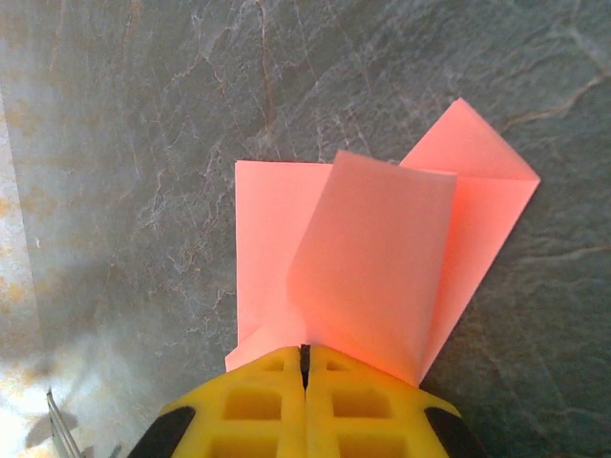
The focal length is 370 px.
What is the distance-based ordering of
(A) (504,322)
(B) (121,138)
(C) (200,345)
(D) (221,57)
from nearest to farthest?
(A) (504,322), (D) (221,57), (C) (200,345), (B) (121,138)

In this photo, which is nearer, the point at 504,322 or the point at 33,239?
the point at 504,322

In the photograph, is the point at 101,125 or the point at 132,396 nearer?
the point at 101,125

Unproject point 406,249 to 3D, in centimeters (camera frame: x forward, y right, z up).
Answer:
(7.0, 1.8, -0.4)

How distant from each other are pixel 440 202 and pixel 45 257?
1.635 feet

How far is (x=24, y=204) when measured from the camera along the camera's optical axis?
514mm

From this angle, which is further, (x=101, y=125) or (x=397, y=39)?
(x=101, y=125)

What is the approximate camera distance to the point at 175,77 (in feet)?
0.436

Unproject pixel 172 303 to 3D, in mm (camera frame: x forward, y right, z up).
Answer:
(163, -60, -34)

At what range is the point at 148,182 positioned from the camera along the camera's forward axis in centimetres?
16.4

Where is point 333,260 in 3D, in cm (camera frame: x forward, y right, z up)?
(8.3, 0.5, -0.8)

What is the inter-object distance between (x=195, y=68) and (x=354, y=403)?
0.360 feet

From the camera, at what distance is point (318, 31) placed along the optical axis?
8.1cm

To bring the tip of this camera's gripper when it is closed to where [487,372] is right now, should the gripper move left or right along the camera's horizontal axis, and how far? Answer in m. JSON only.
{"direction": "right", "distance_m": 0.030}

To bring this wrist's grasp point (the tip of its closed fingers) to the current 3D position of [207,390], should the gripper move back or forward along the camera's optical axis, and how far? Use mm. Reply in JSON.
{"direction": "back", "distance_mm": 23}

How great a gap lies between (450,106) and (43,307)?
61.6 cm

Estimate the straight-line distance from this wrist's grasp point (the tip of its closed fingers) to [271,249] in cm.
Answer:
3.2

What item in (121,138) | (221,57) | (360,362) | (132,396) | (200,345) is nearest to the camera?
(360,362)

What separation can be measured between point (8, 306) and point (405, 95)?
2.414 ft

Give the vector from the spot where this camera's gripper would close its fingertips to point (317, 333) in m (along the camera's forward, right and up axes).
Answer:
(-0.003, 0.002, 0.009)

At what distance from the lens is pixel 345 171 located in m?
0.079

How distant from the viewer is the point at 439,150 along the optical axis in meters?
0.064

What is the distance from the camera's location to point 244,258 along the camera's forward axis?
0.365 ft

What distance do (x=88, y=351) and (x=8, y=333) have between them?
0.404 meters

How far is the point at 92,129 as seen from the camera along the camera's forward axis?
21.8 centimetres

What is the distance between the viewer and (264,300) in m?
0.106

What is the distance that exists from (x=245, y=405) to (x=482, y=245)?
2.09 inches
